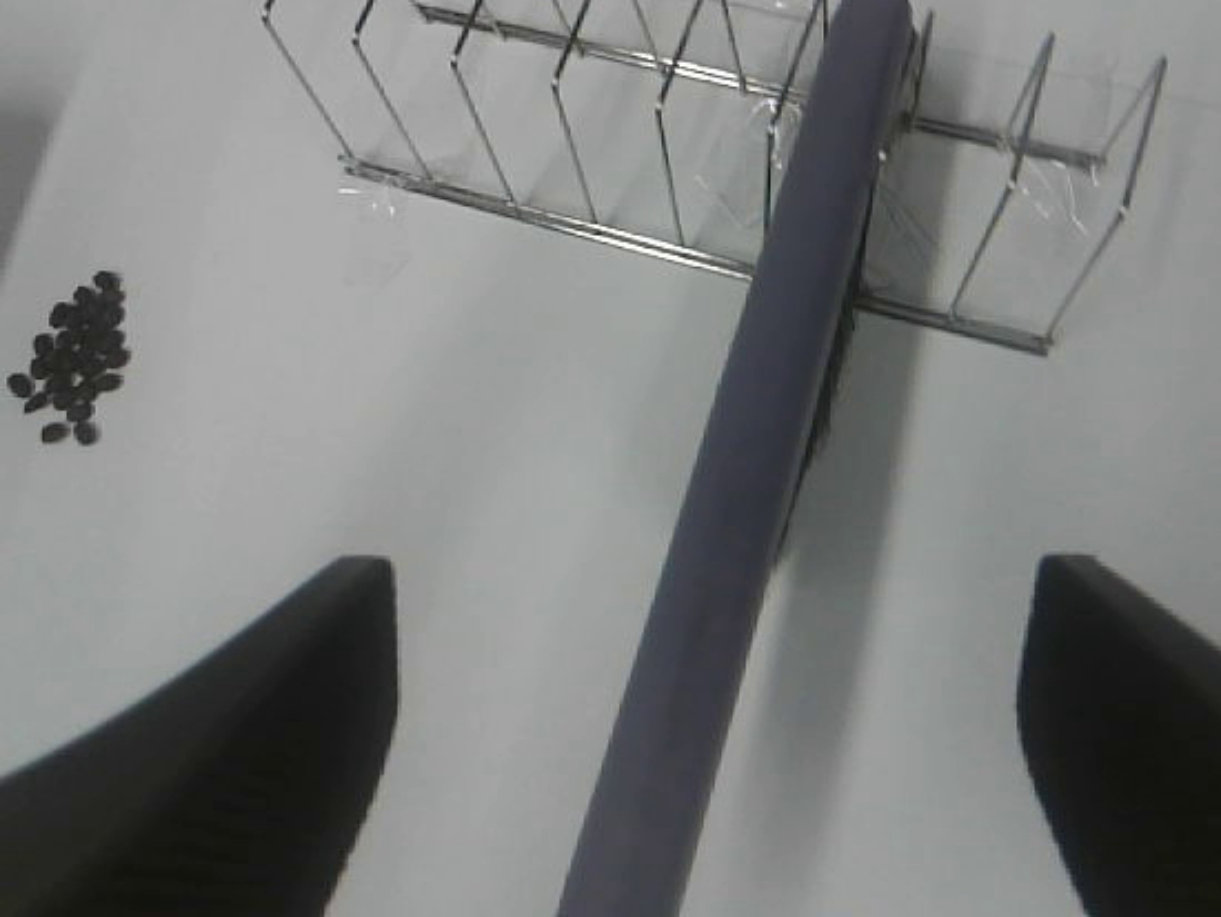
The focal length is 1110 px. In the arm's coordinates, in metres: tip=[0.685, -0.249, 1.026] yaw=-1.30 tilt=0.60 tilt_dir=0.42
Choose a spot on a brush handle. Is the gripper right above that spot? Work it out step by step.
Brush handle: at (638, 838)
Where the gripper would land: (763, 616)
Offset right in the image ~ -0.029 m
Offset up in the image ~ -0.050 m
Image right, in the arm's axes = (cos(yaw), sin(yaw)) = (cos(-1.30), sin(-1.30)) = (0.267, -0.964)
Image up, in the arm's axes = (-sin(yaw), cos(yaw)) = (0.964, 0.267)
Move = offset right * image right + offset up * image up = -0.029 * (0.267, -0.964) + (-0.050) * (0.964, 0.267) = (-0.056, 0.015) m
Target = tip + move = (0.685, -0.249) + (-0.056, 0.015) = (0.629, -0.234) m
Length of the move = sqrt((-0.056)**2 + 0.015**2) = 0.058 m
Lined up (within 0.02 m)? 0.058 >= 0.02, so no
